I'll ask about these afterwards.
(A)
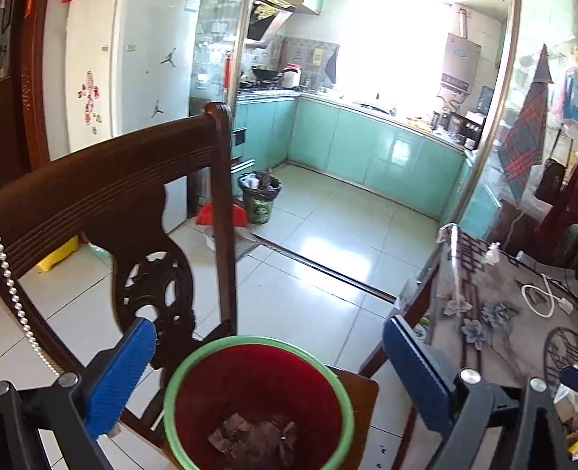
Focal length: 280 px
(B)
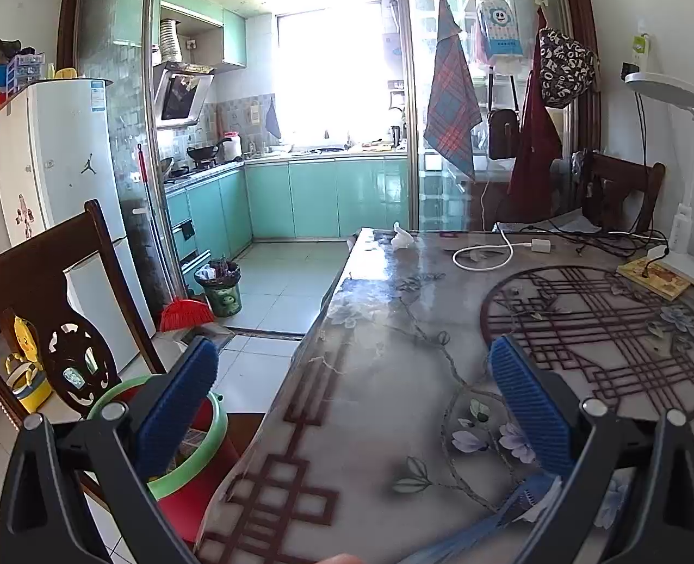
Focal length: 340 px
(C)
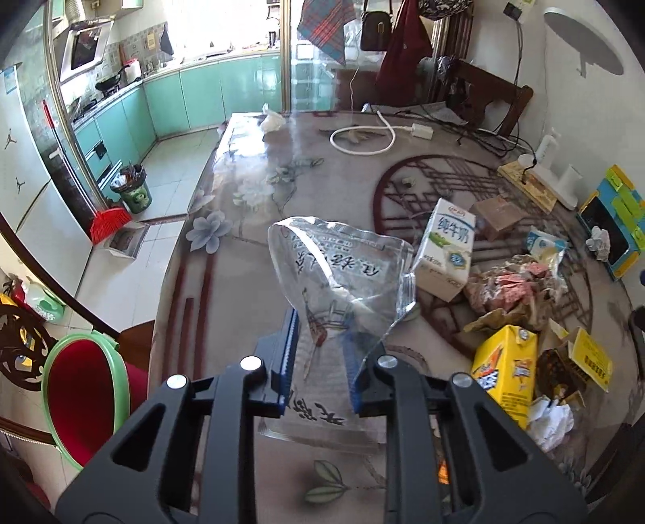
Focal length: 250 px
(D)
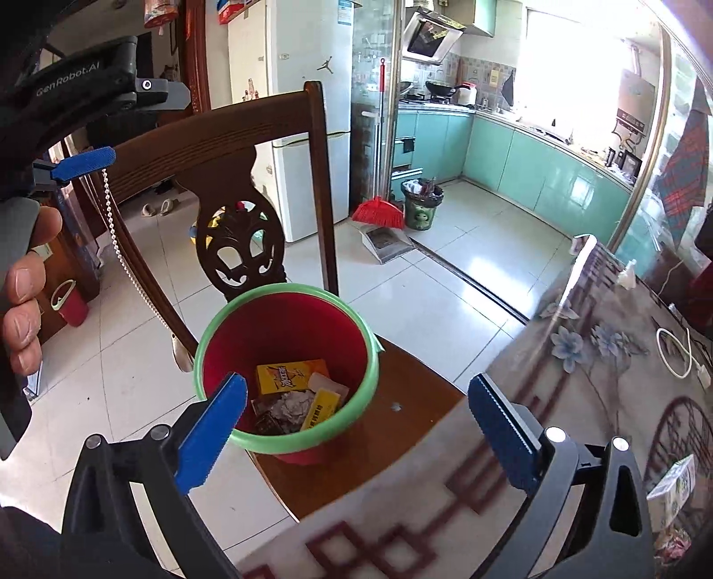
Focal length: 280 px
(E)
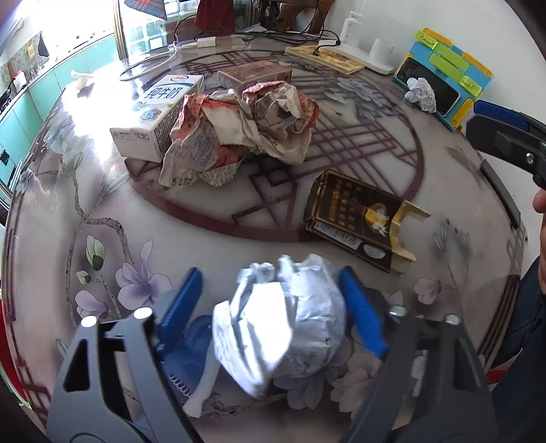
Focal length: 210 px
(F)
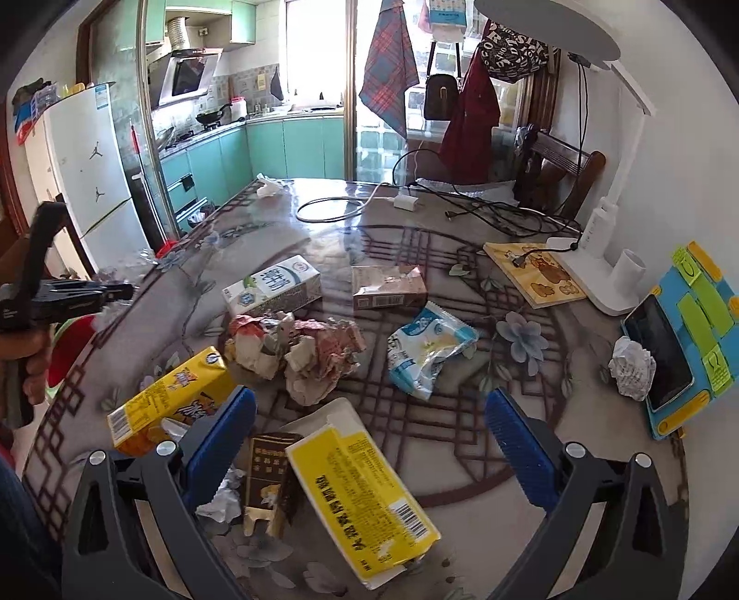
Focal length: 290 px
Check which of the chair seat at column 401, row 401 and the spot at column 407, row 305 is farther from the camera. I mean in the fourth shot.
The spot at column 407, row 305
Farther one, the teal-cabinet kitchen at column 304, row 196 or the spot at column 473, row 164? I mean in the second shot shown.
The teal-cabinet kitchen at column 304, row 196
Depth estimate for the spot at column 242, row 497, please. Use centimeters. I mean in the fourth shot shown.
69.4 cm
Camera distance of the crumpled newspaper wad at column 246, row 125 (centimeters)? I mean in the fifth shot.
11.9 cm
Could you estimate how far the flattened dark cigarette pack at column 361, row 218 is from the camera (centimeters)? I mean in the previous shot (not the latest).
14.3 cm
